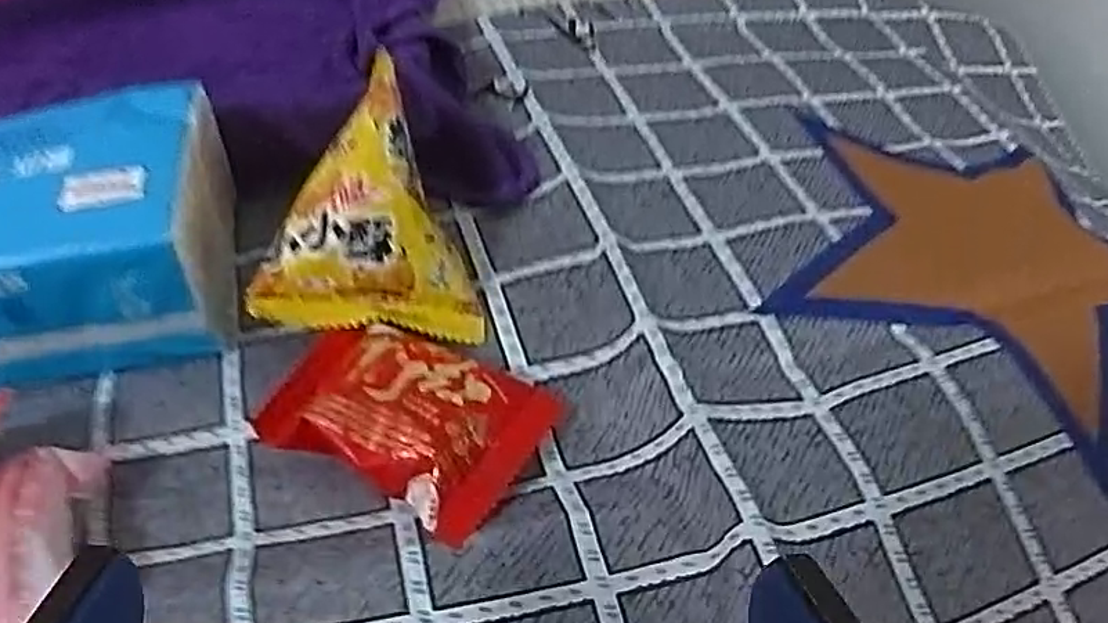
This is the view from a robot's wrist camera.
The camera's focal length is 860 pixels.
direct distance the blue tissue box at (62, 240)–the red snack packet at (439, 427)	11.8 centimetres
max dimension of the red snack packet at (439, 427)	6.7 centimetres
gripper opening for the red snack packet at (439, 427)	4.1 centimetres
